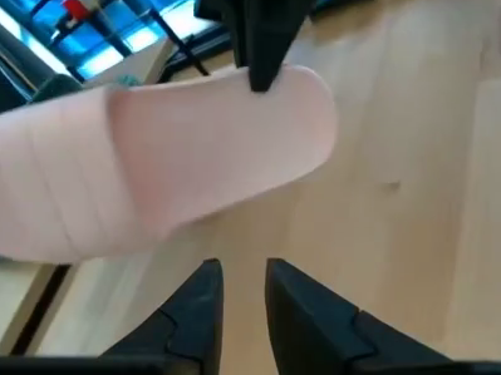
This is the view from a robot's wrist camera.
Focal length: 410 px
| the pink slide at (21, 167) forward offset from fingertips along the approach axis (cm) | 21.2 |
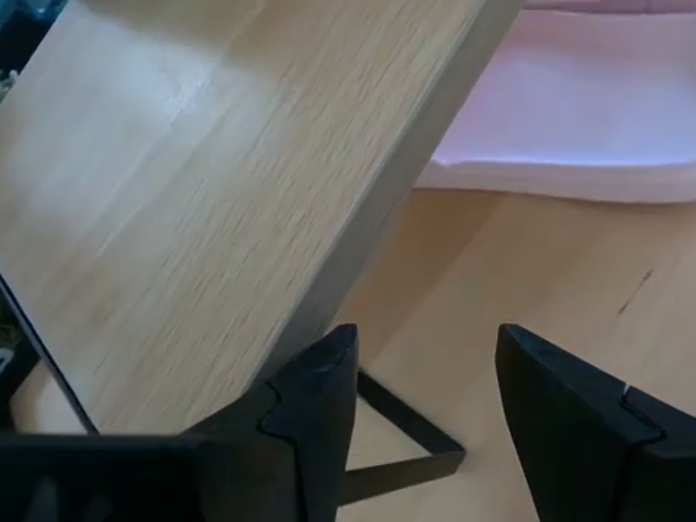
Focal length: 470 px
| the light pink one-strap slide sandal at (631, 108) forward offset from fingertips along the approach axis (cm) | 13.2 |
